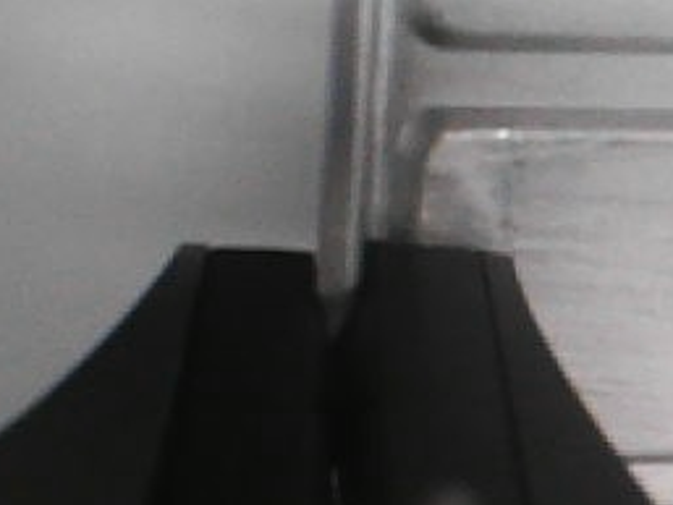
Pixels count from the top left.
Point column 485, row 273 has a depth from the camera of 115 mm.
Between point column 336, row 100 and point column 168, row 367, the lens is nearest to point column 168, row 367.
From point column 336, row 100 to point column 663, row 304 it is 41 mm.
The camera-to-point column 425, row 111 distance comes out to 131 mm.
